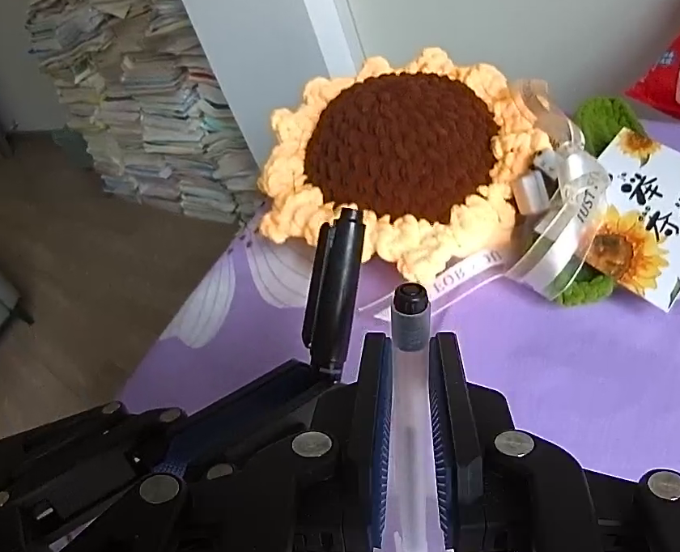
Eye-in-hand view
Which one is closer to the lens, the spot at pixel x=247, y=360 or the spot at pixel x=493, y=519, in this image? Answer: the spot at pixel x=493, y=519
Tell me how far into the scene the spot at pixel x=267, y=1 sits, measured from the camera. [centimeters] A rough figure will do. Write numbers in words. Answer: fifty-eight centimetres
Need to know if the spot at pixel x=397, y=367 is further from the camera than the spot at pixel x=518, y=133. Write 1 for yes and 0 for no. Answer: 0
Compare the spot at pixel x=478, y=541 with the spot at pixel x=70, y=397: which one is closer to the camera? Answer: the spot at pixel x=478, y=541
